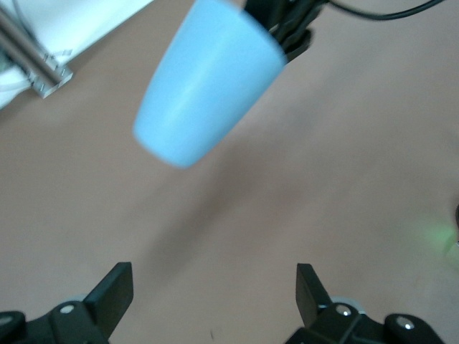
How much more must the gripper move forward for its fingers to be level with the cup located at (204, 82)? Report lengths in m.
About 0.143m
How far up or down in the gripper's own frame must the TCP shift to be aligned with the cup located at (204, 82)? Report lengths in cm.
14.9cm up
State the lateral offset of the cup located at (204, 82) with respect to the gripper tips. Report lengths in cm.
1.9cm left
